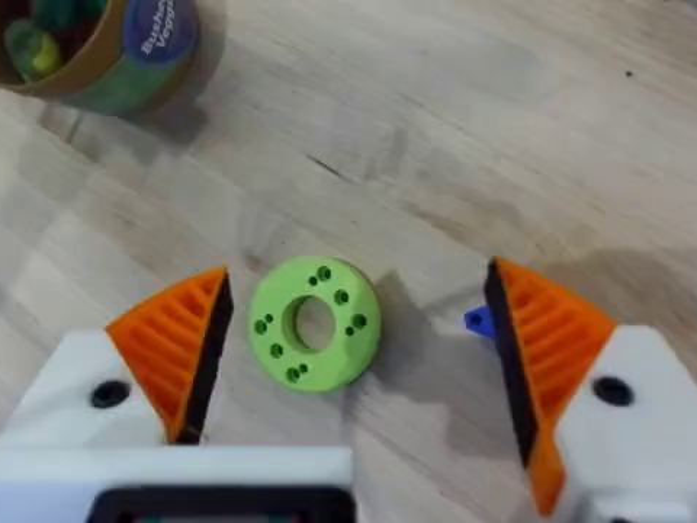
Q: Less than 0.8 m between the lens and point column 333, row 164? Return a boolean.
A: true
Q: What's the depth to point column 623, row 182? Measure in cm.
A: 31.0 cm
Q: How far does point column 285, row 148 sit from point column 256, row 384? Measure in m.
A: 0.169 m
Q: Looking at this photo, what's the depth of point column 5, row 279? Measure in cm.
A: 45.4 cm
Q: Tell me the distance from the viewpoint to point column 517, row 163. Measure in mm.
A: 328 mm
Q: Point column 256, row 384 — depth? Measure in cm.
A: 37.8 cm
